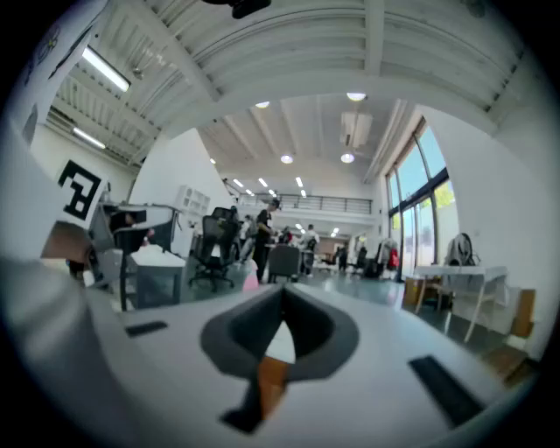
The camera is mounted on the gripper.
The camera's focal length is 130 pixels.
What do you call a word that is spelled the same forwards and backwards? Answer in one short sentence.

It is called a palindrome.

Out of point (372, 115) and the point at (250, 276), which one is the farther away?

point (372, 115)

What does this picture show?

A fisheye view from a gripper over a pale surface looks out across a large, white-walled room with office chairs, tables, tall windows and several people in the background.

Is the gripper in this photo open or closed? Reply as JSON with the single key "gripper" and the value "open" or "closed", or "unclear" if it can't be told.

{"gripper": "unclear"}

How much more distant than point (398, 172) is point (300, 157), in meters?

3.3 meters

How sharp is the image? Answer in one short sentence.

It is rather soft and blurry, with strong fisheye distortion and dark corners.

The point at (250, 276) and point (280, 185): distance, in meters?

7.2 meters

